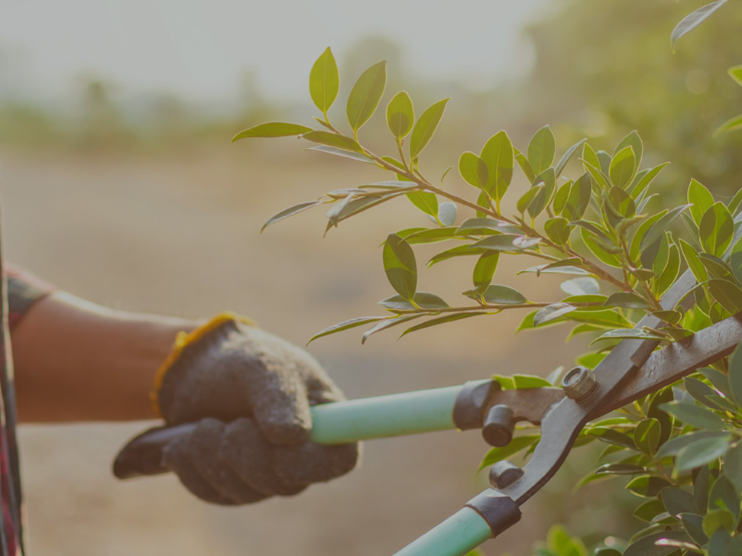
(1) Looking at this photo, what's the depth of the tan work glove at pixel x=246, y=415?
Solution: roughly 0.772 m
(2) What's the camera depth reading for the yellow glove cuff?
Solution: roughly 0.796 m
(3) Between the point at x=637, y=386 and the point at x=198, y=398, how much farther out is the latter?
Solution: roughly 0.249 m
(4) Quick one: the point at x=392, y=413 or the point at x=533, y=214, which is farther out from the camera?
Solution: the point at x=392, y=413
